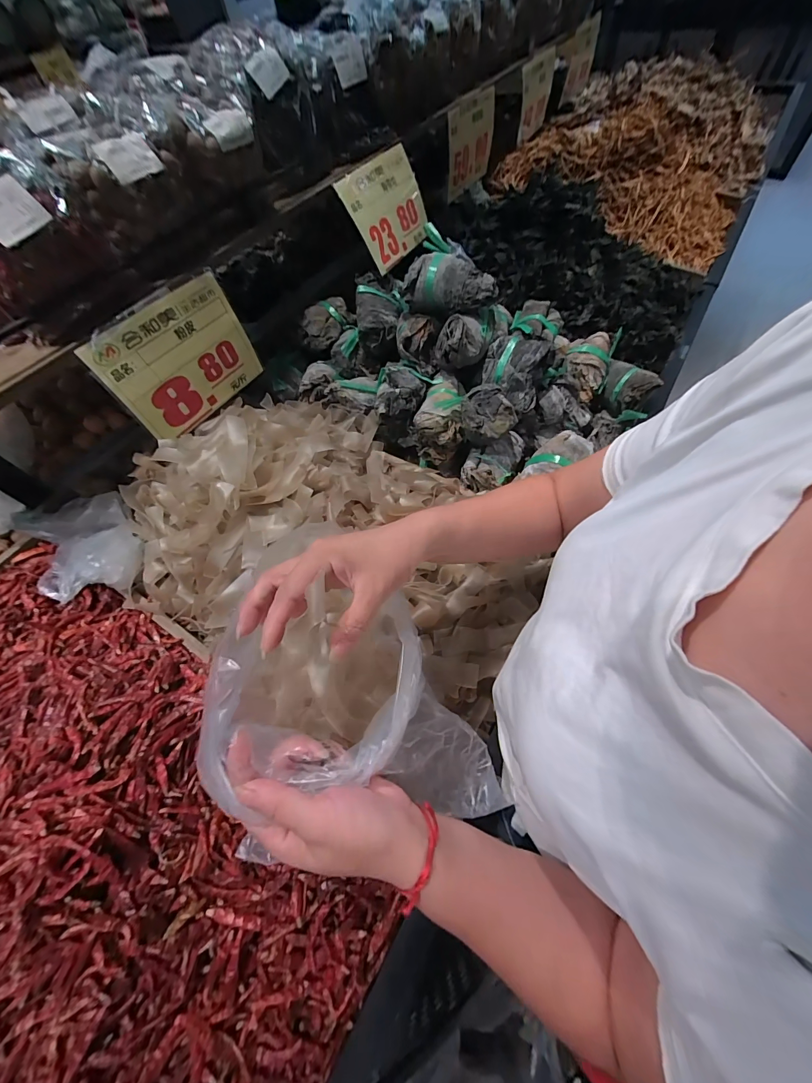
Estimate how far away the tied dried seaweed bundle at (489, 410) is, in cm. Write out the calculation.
Edge pixels: (488, 384), (488, 443)
Real size: about 8.6 cm
Size in the image = 443 - 384 = 59 px
Focal length: about 370 px
Distance from the camera = focal length * real size / size in the image = 370 * 8.6 / 59 = 53.9 cm
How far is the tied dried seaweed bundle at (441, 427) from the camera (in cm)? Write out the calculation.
Edge pixels: (439, 375), (438, 467)
Real size: about 15.0 cm
Size in the image = sqrt((439 - 438)^2 + (467 - 375)^2) = 92 px
Distance from the camera = focal length * real size / size in the image = 370 * 15.0 / 92 = 60.3 cm
